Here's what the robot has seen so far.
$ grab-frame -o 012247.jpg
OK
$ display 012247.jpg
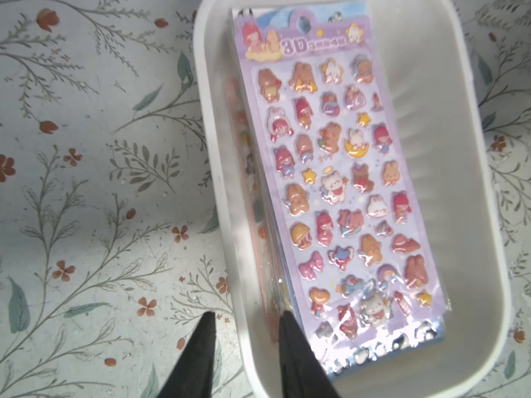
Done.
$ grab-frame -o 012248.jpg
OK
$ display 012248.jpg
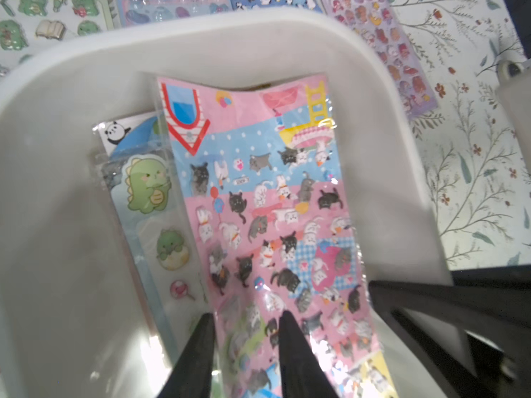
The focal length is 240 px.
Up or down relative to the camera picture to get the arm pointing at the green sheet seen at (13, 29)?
up
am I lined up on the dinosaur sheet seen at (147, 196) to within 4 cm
no
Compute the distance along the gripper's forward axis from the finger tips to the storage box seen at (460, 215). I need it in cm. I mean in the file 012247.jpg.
6.9 cm
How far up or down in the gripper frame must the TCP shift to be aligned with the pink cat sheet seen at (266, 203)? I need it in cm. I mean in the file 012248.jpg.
up 3.2 cm
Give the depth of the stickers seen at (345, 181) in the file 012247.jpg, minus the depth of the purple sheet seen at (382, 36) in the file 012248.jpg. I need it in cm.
-11.9 cm
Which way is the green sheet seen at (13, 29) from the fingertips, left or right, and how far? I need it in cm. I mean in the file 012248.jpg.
left 15.6 cm
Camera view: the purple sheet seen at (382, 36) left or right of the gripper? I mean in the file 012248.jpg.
right
